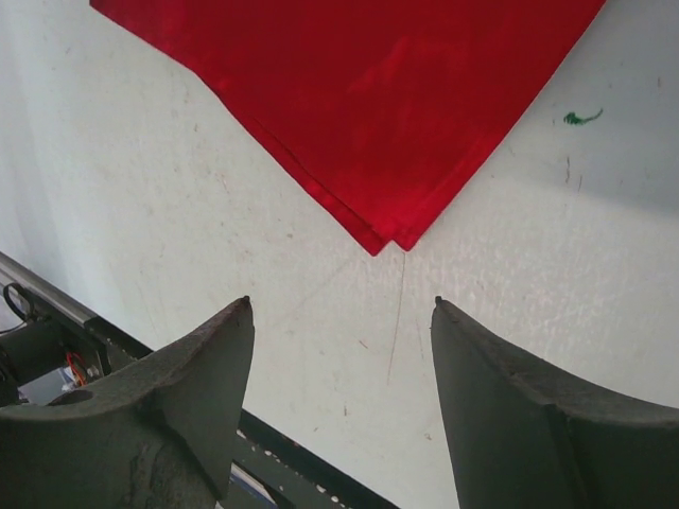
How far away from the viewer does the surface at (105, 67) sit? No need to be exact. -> Its depth is about 0.33 m.
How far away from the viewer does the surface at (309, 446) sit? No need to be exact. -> Its depth is about 0.33 m.
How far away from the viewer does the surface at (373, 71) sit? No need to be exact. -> Its depth is about 0.20 m.
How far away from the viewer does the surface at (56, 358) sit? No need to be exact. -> Its depth is about 0.54 m.
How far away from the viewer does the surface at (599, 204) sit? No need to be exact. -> Its depth is about 0.16 m.
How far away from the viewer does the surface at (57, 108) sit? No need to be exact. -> Its depth is about 0.39 m.
